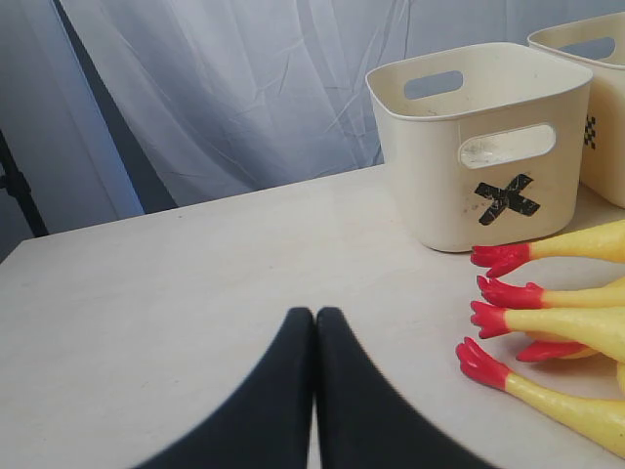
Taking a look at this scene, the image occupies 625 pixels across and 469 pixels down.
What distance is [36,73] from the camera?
92.8 centimetres

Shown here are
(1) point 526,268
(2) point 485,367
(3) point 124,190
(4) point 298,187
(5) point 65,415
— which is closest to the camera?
(2) point 485,367

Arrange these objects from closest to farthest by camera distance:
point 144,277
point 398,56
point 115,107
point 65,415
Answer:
1. point 65,415
2. point 144,277
3. point 398,56
4. point 115,107

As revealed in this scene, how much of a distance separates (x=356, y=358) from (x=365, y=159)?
2.562 ft

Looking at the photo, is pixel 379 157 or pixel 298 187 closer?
pixel 298 187

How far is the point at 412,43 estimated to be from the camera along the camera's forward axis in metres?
0.752

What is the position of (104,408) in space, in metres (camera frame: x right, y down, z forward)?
(-0.165, 0.156, 0.387)

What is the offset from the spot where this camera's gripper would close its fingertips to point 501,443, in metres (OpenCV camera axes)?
(0.114, 0.109, 0.177)

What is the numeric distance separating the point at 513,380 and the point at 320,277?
214 millimetres

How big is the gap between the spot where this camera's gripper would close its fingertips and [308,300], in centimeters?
33.9

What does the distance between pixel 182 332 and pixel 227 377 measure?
8.5 cm

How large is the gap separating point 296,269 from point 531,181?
9.45 inches

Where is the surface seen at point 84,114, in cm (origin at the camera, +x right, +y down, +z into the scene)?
(-44.7, -19.3, 95.6)

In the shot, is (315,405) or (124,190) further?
(124,190)

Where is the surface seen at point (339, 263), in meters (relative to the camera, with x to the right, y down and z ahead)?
(0.029, 0.053, 0.499)

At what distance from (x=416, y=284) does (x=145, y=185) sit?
725mm

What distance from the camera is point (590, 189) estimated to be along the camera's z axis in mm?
522

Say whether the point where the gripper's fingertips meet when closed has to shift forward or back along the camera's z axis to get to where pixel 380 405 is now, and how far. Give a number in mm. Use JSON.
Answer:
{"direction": "back", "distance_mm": 45}

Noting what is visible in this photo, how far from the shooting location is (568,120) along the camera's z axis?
40.1 cm

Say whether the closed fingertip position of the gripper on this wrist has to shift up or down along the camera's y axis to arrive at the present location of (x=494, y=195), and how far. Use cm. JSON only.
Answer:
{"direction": "up", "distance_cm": 4.7}

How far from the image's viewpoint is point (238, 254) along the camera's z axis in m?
0.556

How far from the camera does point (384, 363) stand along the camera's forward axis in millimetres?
370

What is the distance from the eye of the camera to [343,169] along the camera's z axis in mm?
872

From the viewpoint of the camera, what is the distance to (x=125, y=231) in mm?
673

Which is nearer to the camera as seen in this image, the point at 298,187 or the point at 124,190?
the point at 298,187

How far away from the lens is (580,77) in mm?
421

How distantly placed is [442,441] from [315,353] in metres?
0.033
